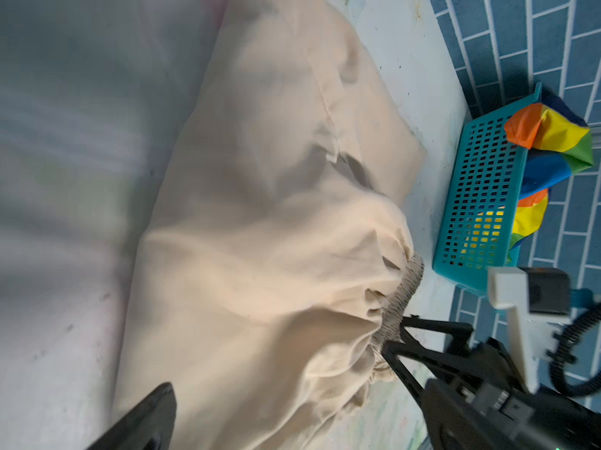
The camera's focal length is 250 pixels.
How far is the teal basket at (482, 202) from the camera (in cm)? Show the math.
Physical size ≈ 30.9 cm
Edges: (469, 291), (501, 107)
Size in pixels = √((501 - 469)² + (291 - 107)²) = 187 px
Distance = focal length × physical size / size in pixels = 250 × 30.9 / 187 = 41.3 cm
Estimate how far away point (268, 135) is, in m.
0.134
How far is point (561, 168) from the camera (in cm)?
37.3
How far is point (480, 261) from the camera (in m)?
0.413
